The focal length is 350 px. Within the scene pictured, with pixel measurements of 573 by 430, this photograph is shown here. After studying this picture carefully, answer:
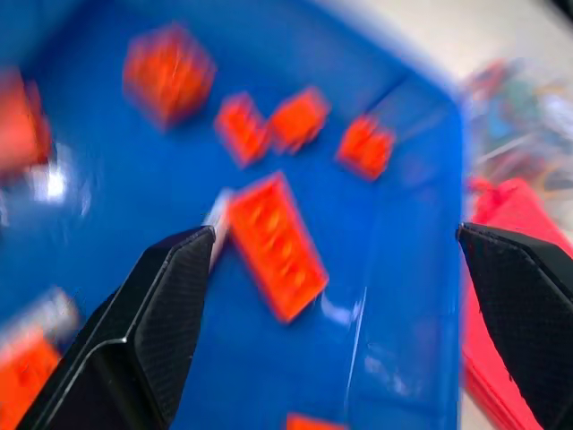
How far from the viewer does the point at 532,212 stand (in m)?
0.289

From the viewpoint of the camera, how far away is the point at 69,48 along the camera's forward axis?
0.172 m

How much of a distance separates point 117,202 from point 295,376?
119mm

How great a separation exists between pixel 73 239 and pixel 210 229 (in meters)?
0.083

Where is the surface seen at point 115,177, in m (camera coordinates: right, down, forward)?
(-0.077, -0.017, 0.164)

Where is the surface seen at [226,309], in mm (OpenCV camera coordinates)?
(-27, 45, 168)

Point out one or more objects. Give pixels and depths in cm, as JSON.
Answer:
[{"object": "pale battery", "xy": [217, 218], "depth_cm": 16.9}]

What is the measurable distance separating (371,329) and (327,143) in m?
0.118

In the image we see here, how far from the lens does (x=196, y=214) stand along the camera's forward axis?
177 mm

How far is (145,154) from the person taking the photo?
0.174 m

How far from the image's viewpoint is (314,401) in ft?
0.571

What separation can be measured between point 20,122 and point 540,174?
367 millimetres

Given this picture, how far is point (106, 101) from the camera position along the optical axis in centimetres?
17.2

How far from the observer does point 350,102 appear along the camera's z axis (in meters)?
0.229

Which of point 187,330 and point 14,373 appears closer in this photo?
point 187,330

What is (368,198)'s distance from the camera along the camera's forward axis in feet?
0.775

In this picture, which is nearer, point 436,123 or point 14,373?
point 14,373

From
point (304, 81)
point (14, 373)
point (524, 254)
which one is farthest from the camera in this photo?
point (304, 81)
